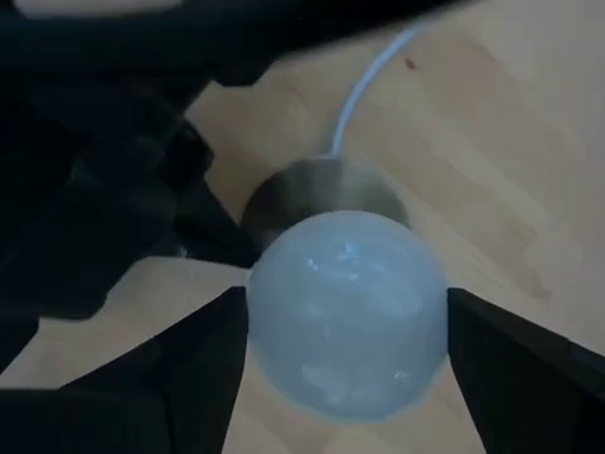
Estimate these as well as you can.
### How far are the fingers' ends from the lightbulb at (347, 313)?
0.6 cm

